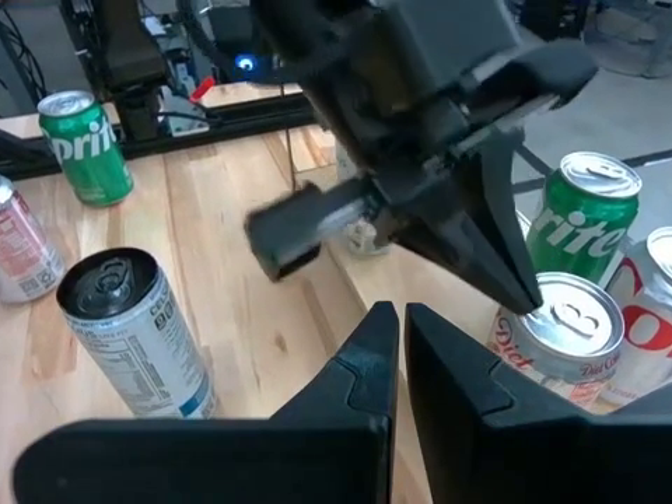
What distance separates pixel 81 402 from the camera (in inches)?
15.16

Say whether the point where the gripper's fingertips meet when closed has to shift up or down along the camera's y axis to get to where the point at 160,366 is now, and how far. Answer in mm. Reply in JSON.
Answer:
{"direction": "down", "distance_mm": 53}

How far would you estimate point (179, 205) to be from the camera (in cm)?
57.0

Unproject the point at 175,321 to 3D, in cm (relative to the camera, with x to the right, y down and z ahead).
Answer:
(-9.9, 4.3, 29.1)

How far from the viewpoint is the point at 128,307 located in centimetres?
25.7

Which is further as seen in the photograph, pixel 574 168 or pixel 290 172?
pixel 290 172

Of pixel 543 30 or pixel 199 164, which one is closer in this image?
pixel 199 164

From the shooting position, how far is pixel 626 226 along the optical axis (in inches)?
11.88

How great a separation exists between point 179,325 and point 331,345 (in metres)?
0.15

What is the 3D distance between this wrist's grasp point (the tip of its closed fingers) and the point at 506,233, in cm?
10.8

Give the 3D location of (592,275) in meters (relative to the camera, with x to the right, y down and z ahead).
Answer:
(0.196, 0.018, 0.333)

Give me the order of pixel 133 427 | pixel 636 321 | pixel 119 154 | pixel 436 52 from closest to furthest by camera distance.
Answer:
pixel 133 427
pixel 436 52
pixel 636 321
pixel 119 154

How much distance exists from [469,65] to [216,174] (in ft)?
1.67

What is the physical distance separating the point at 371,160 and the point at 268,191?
1.307 ft

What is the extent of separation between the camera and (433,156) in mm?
204

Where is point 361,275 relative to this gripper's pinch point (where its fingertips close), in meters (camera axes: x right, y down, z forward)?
(0.006, 0.003, 0.306)

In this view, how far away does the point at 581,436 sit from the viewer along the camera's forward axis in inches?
1.39

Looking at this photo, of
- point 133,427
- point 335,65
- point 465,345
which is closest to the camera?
point 133,427

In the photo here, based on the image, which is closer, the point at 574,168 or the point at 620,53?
the point at 574,168

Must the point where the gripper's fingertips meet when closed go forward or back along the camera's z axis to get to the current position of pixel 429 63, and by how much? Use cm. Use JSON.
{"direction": "forward", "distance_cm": 4.0}

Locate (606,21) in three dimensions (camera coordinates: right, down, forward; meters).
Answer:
(1.928, -1.641, 3.066)

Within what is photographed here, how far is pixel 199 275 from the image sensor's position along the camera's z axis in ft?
1.59

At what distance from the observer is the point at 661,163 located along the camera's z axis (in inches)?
79.89

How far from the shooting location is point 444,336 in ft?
0.27

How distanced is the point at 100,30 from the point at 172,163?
0.18m

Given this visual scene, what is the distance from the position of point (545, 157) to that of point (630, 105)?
840 mm

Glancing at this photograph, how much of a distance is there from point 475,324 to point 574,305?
146mm
